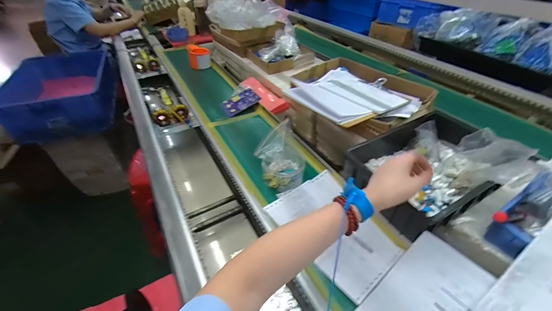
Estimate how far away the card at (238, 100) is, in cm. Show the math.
Edge pixels: (223, 112), (255, 92)
True span ≈ 12.6 cm
Apparent span = √((255 − 223)² + (112 − 92)²) = 38 px
Focal length ≈ 250 px
Distance from the camera = focal length × true span ÷ apparent span = 250 × 12.6 ÷ 38 = 82.9 cm
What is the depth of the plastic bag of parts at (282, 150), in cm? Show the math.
Edge pixels: (270, 130), (293, 188)
True span ≈ 14.2 cm
Apparent span = √((293 − 270)² + (188 − 130)²) = 62 px
Distance from the camera = focal length × true span ÷ apparent span = 250 × 14.2 ÷ 62 = 57.3 cm
